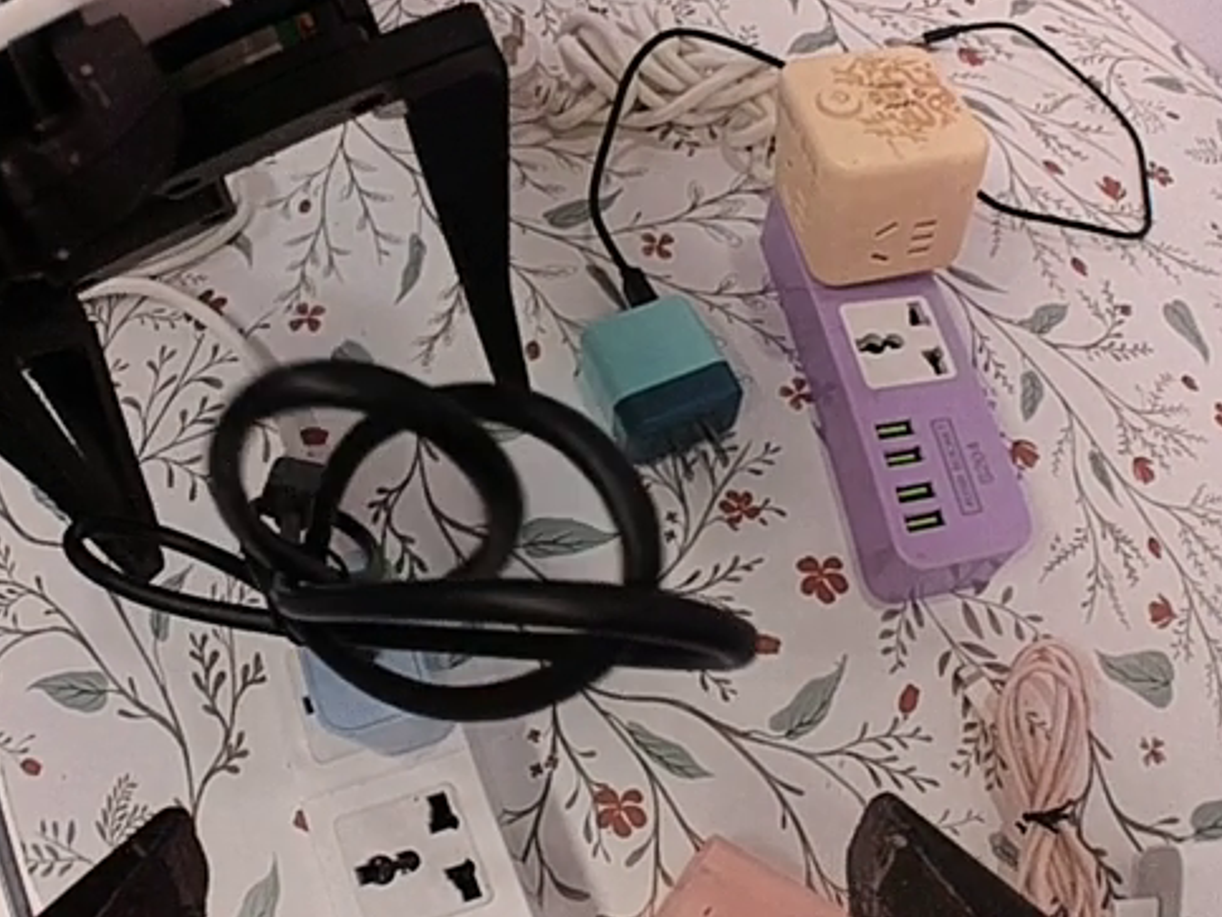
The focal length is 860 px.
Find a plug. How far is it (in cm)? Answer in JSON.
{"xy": [660, 385], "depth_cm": 26.9}
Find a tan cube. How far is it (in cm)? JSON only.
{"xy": [879, 150], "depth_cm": 22.8}
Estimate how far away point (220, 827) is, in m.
0.234
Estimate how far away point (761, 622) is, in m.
0.253
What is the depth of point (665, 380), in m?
0.269
